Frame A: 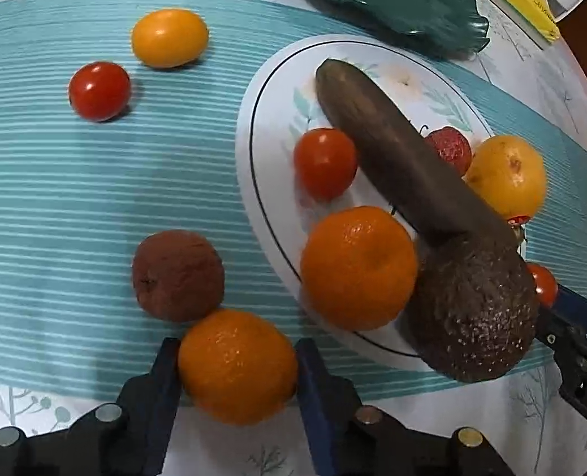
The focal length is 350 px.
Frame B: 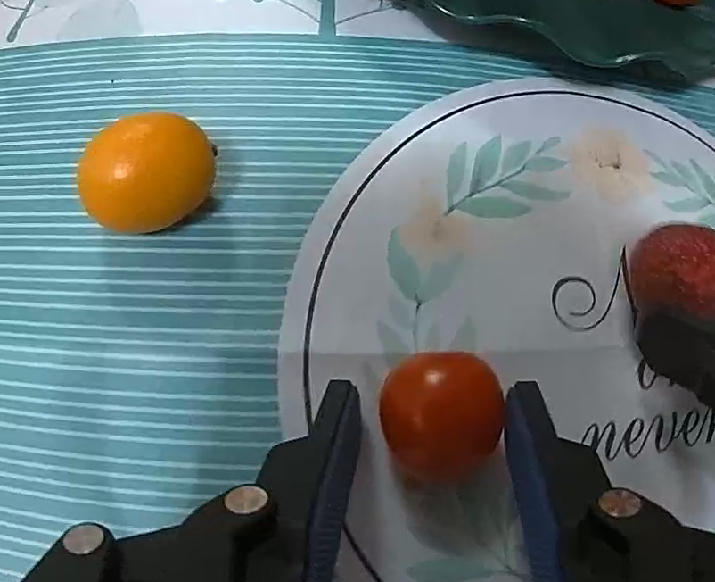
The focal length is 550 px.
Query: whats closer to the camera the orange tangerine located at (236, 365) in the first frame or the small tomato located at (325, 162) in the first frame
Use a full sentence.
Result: Depth-wise, of the orange tangerine located at (236, 365) in the first frame and the small tomato located at (325, 162) in the first frame, the nearer is the orange tangerine.
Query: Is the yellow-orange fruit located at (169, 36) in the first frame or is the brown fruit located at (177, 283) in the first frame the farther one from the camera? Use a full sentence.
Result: Ranking the yellow-orange fruit located at (169, 36) in the first frame and the brown fruit located at (177, 283) in the first frame by depth, the farther comes out as the yellow-orange fruit.
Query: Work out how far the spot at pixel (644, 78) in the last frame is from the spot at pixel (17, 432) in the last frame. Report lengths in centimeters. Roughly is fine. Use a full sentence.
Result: A string stretched from the spot at pixel (644, 78) in the last frame to the spot at pixel (17, 432) in the last frame would measure 25 centimetres.
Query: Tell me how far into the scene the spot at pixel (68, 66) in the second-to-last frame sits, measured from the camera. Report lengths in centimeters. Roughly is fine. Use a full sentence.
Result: Relative to the camera, the spot at pixel (68, 66) in the second-to-last frame sits at a depth of 13 centimetres.
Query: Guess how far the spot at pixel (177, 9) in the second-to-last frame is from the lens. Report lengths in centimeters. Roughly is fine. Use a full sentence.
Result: The range from the camera to the spot at pixel (177, 9) in the second-to-last frame is 13 centimetres.
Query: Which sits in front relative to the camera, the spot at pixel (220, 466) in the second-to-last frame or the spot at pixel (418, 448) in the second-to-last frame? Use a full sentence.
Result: Measured from the camera, the closer of the spot at pixel (220, 466) in the second-to-last frame and the spot at pixel (418, 448) in the second-to-last frame is the spot at pixel (418, 448) in the second-to-last frame.
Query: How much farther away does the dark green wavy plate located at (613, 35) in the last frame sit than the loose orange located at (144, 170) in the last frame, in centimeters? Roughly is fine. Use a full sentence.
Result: The front-to-back separation from the loose orange located at (144, 170) in the last frame back to the dark green wavy plate located at (613, 35) in the last frame is 6 centimetres.
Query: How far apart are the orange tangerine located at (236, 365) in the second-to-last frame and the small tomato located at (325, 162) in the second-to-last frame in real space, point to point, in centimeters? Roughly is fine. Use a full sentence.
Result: Taking depth into account, the orange tangerine located at (236, 365) in the second-to-last frame and the small tomato located at (325, 162) in the second-to-last frame are 8 centimetres apart.
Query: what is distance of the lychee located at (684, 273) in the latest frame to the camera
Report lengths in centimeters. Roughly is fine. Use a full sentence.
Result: As far as I can tell, the lychee located at (684, 273) in the latest frame is 12 centimetres from the camera.
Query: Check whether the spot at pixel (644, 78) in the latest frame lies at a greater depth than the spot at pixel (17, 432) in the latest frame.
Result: Yes.
